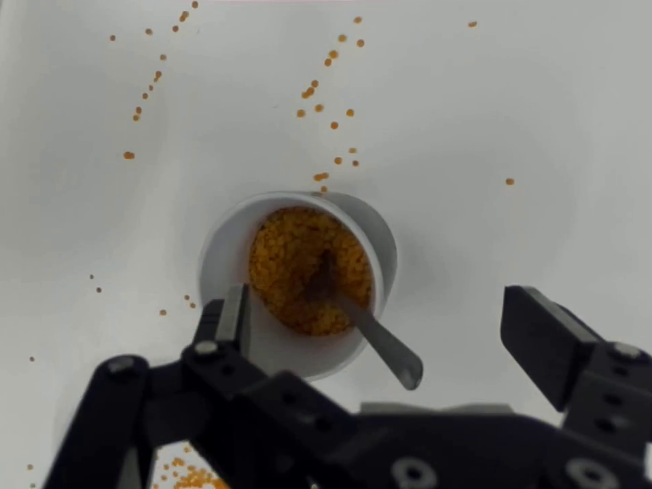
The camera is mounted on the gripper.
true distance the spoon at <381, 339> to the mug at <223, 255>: 0.09 m
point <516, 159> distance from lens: 0.28 m
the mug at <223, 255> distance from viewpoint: 0.23 m
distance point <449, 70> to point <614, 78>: 0.08 m
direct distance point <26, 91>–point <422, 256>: 0.30 m
